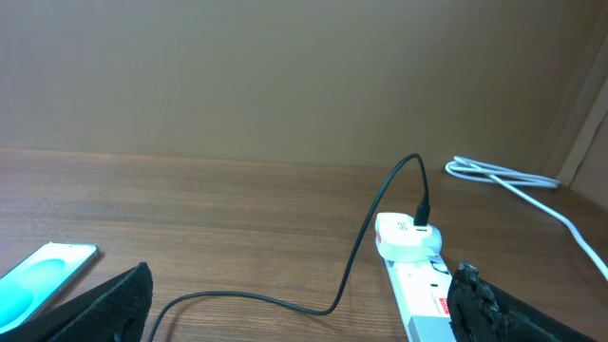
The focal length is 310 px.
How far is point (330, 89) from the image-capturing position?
0.584 m

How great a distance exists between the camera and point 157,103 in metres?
0.595

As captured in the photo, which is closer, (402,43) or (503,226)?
(503,226)

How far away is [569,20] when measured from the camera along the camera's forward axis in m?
0.530

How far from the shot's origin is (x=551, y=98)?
59.0cm

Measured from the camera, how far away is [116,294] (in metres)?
0.076

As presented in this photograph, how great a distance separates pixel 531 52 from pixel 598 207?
0.302 meters

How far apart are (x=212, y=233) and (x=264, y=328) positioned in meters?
0.165

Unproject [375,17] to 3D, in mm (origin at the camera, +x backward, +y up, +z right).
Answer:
(-529, 264, 129)

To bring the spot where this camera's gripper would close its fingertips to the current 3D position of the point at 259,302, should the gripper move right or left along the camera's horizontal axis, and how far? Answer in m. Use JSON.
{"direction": "left", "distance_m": 0.042}

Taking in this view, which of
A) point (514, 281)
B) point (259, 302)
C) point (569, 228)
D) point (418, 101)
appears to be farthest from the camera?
point (418, 101)

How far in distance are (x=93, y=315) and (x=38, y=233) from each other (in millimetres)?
443

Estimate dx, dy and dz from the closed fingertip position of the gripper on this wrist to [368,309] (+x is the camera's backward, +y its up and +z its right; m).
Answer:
(-0.221, -0.108, 0.069)

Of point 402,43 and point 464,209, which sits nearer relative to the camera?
point 464,209

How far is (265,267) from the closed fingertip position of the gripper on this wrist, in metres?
0.282

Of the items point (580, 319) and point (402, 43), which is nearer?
point (580, 319)

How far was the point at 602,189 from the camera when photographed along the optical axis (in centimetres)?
56.2

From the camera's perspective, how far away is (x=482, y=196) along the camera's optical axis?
0.558 m

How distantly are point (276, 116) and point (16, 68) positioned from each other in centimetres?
49.0

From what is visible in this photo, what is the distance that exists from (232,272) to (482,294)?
1.028 ft

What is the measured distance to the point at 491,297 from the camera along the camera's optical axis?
0.075 metres

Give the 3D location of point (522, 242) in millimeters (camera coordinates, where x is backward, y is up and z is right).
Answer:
(-437, -104, 318)

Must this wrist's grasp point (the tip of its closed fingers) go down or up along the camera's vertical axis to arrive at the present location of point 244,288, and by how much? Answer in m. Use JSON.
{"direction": "down", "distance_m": 0.092}

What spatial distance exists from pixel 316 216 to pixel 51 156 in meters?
0.549

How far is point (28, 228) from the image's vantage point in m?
0.402

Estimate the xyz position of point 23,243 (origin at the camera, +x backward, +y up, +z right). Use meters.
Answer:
(-0.375, -0.090, -0.341)

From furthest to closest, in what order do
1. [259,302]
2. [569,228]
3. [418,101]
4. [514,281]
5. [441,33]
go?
[418,101], [441,33], [569,228], [514,281], [259,302]
